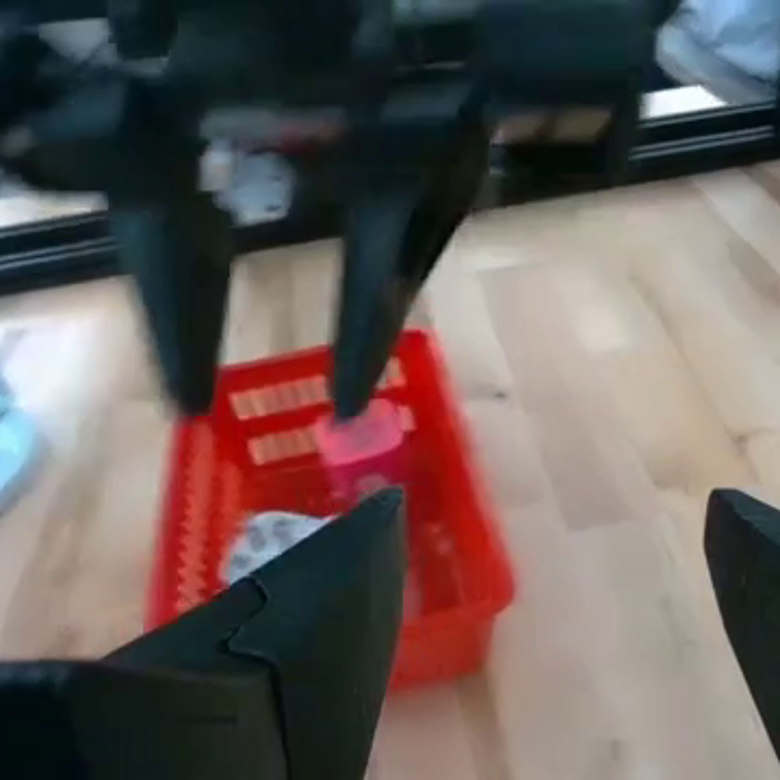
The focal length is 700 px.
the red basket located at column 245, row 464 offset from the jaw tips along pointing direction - 7.5 inches
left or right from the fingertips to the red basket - left
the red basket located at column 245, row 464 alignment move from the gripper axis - left: 4.9 inches / down: 3.2 inches
